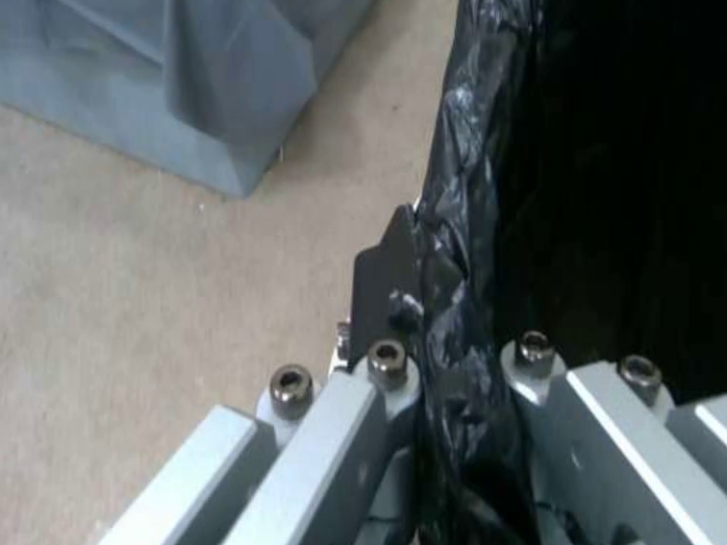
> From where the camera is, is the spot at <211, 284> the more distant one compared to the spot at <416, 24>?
No.
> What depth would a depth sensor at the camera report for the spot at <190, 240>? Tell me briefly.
Relative to the camera, the spot at <190, 240> sits at a depth of 635 mm.
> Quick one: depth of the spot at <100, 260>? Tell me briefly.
In this image, the depth of the spot at <100, 260> is roughly 640 mm.
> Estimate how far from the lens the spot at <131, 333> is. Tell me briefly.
The spot at <131, 333> sits 580 mm from the camera.
